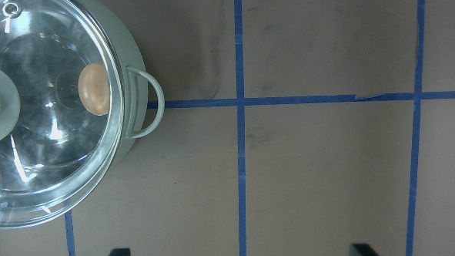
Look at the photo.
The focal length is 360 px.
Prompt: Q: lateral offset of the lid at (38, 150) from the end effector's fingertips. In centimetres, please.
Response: left 22

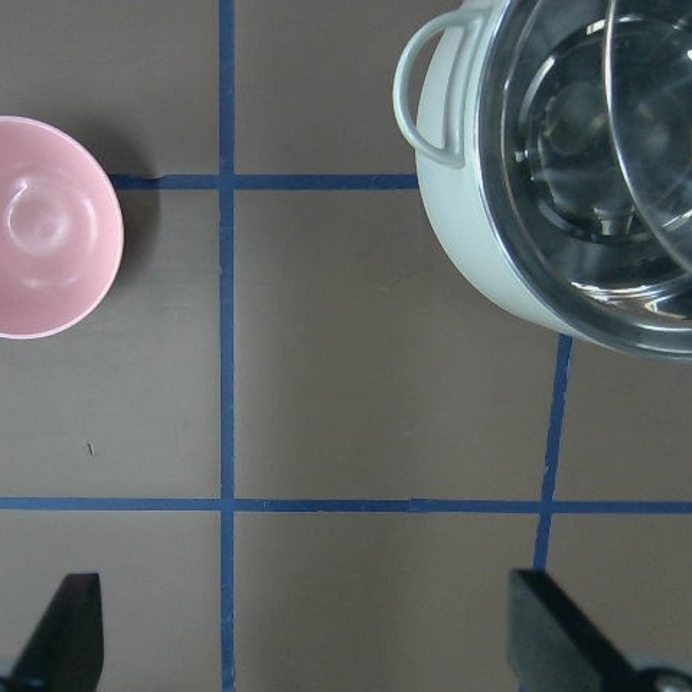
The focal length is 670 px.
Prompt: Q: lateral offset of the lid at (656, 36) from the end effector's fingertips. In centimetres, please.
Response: right 22

